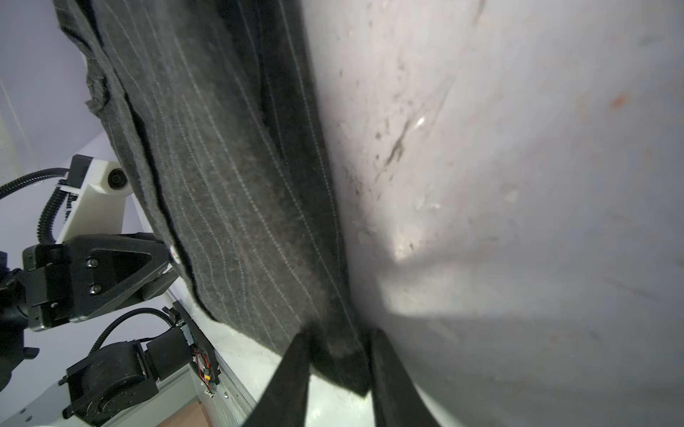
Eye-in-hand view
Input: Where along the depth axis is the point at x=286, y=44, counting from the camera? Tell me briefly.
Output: Close to 7.0cm.
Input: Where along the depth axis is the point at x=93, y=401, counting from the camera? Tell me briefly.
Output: Close to 31.7cm.
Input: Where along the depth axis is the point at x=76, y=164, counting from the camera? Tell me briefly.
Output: Close to 23.0cm.
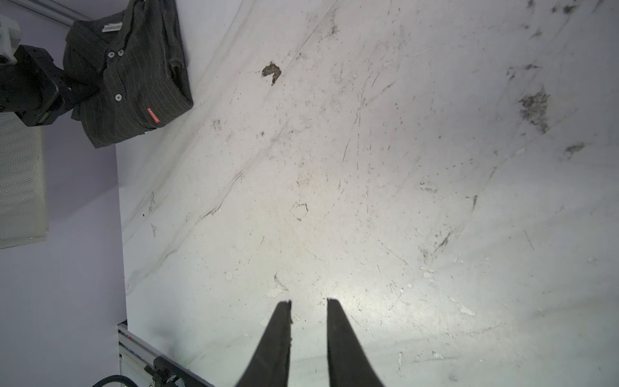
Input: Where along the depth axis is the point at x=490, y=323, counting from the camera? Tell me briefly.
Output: Close to 16.9cm.
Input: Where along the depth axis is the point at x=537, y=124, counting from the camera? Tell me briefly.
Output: Close to 15.2cm.
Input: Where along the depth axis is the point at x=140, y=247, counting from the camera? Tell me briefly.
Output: Close to 48.8cm.
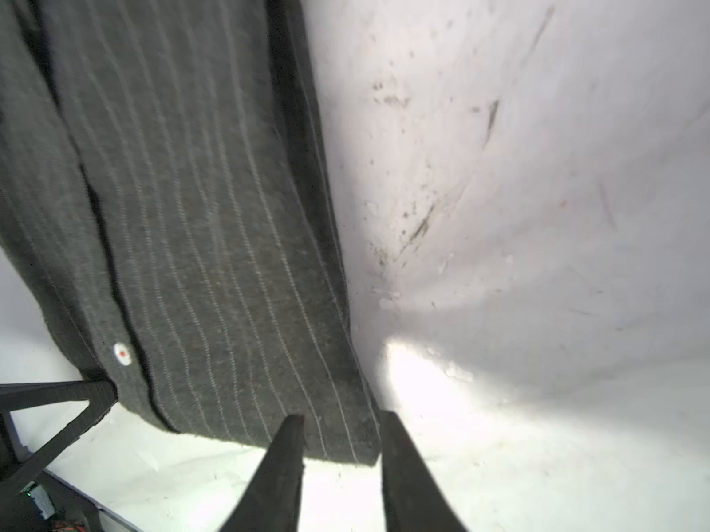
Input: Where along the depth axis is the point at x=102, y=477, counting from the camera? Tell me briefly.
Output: Close to 27.0cm.
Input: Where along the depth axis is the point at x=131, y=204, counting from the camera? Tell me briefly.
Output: Close to 11.0cm.
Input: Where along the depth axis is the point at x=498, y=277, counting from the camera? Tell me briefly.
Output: Close to 10.3cm.
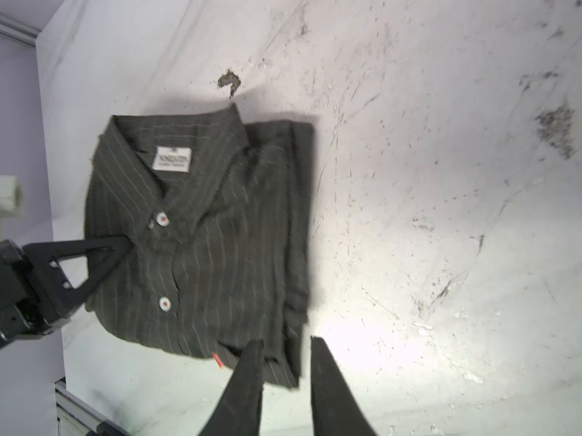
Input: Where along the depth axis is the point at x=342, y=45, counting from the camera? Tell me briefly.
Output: Close to 19.4cm.
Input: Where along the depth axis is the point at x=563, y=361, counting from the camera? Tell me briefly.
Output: Close to 14.6cm.
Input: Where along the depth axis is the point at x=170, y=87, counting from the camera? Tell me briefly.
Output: Close to 29.5cm.
